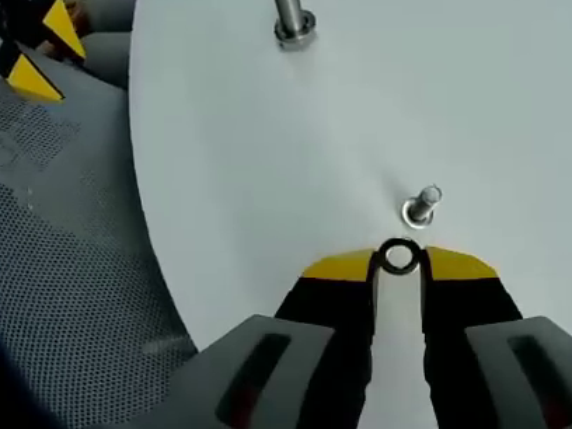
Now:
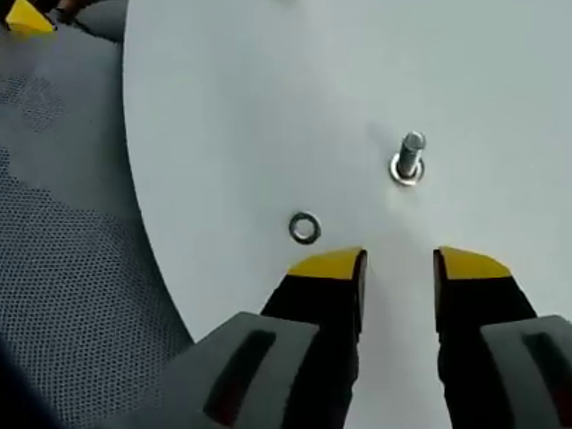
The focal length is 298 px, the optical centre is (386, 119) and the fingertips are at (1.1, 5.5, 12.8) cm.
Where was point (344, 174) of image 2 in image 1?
[358, 221]
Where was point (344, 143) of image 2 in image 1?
[358, 194]
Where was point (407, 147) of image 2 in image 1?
[424, 201]
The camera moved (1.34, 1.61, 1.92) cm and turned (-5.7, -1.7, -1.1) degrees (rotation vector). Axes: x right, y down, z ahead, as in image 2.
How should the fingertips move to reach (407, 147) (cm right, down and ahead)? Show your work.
Same point in image 1: (424, 201)
Lens distortion: too large to triangulate
Estimated depth ≈ 13.7 cm
Right of the camera = (x - centre x) × depth / focal length = (407 - 386) × 13.7 / 298 = 1.0 cm
Down from the camera = (y - centre y) × depth / focal length = (147 - 119) × 13.7 / 298 = 1.3 cm
From the fingertips = (right, down, depth) - fingertips = (1.0, 1.3, 13.7) - (1.1, 5.5, 12.8) = (-0.1, -4.2, 0.9) cm
Between the fingers? no
